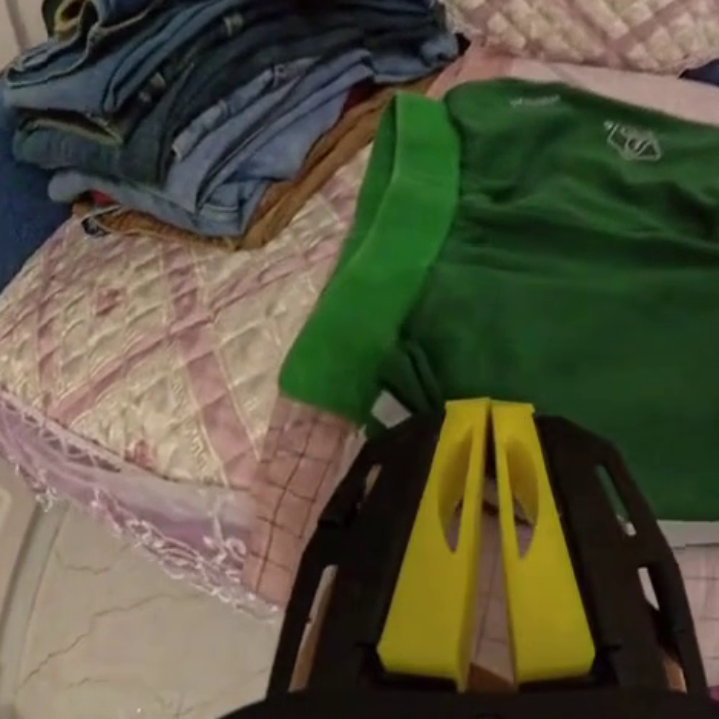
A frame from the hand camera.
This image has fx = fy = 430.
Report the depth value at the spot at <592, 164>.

approximately 0.396m

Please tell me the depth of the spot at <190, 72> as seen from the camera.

approximately 0.383m

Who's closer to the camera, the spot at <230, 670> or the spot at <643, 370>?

the spot at <643, 370>

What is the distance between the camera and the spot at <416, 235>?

approximately 0.333m

